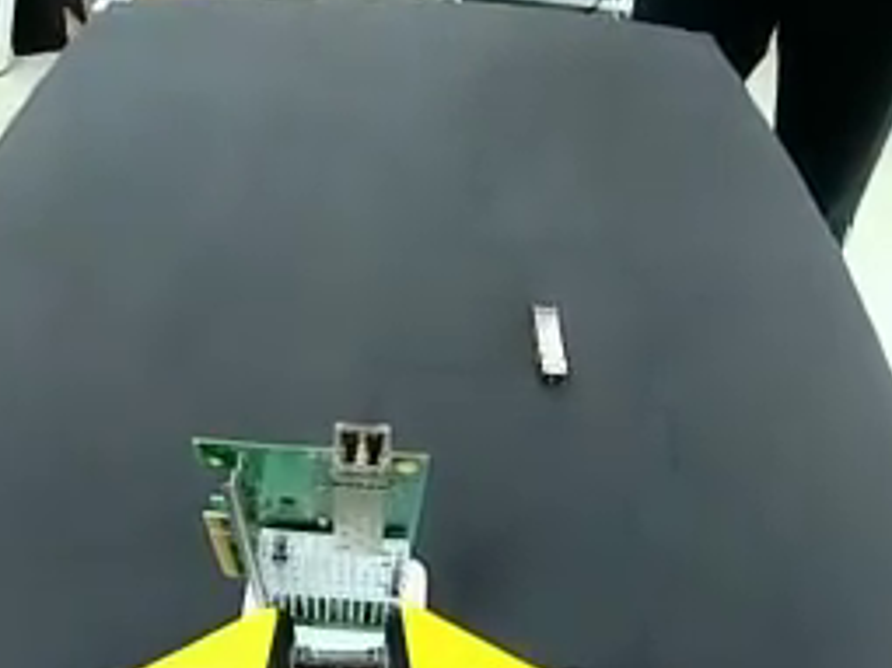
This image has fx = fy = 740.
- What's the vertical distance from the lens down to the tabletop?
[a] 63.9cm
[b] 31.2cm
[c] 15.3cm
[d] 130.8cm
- [b] 31.2cm
